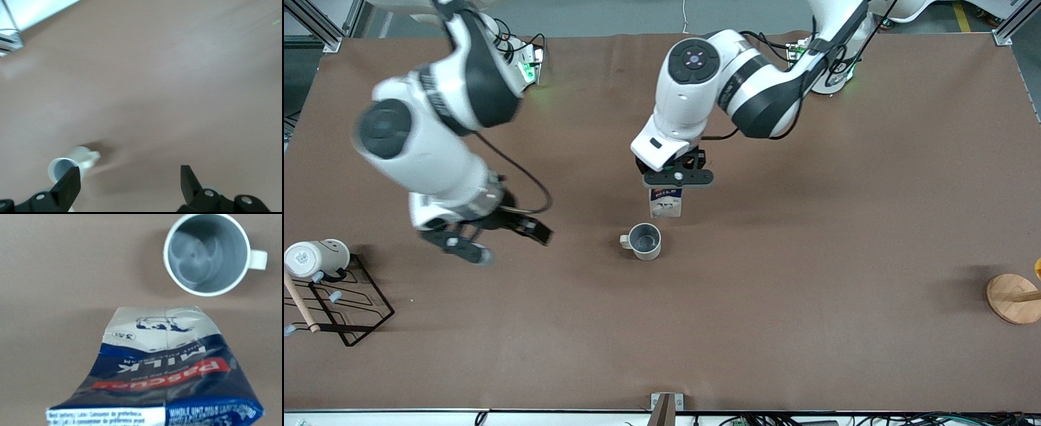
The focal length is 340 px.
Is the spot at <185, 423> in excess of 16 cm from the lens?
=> Nope.
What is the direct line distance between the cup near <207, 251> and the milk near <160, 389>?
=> 31.4 cm.
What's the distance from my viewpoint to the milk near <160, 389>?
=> 11.8 cm.
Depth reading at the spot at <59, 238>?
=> 40.1 cm.
